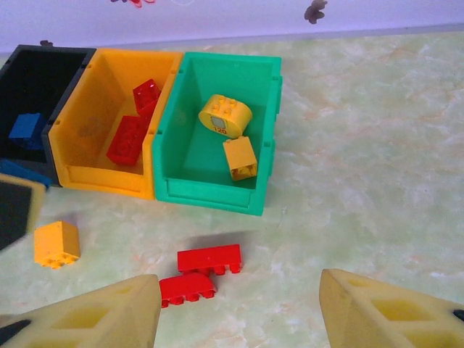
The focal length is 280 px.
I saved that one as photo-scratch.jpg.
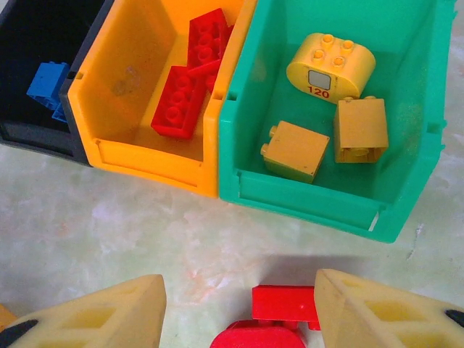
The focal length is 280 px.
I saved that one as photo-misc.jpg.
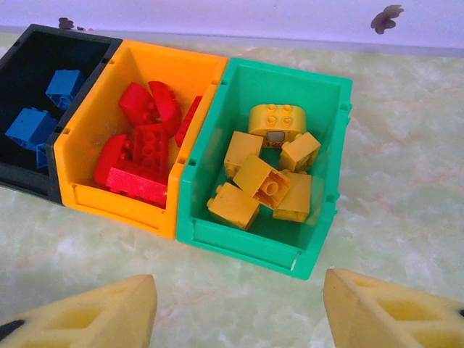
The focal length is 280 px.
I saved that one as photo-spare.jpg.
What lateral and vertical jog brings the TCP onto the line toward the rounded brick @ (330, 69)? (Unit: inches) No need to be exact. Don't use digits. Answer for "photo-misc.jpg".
Right by three inches and up by two inches.

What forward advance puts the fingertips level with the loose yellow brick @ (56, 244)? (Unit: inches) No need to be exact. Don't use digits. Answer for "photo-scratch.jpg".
Seven inches.

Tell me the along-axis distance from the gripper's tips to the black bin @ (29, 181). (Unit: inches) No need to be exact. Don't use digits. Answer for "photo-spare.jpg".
Seven inches.

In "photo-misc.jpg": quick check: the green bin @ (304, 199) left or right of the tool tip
Right.

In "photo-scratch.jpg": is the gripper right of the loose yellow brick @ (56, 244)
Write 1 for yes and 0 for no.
1

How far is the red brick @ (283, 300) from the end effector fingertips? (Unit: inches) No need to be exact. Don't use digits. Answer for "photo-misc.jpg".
Four inches.

